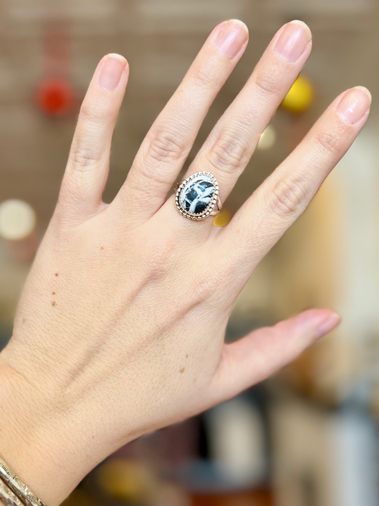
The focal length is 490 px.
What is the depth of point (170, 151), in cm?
19.6
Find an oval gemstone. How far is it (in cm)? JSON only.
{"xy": [197, 194], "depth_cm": 19.2}
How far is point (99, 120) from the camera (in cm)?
19.2
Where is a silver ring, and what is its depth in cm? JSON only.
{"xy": [198, 196], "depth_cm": 19.2}
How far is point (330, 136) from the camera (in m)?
0.19
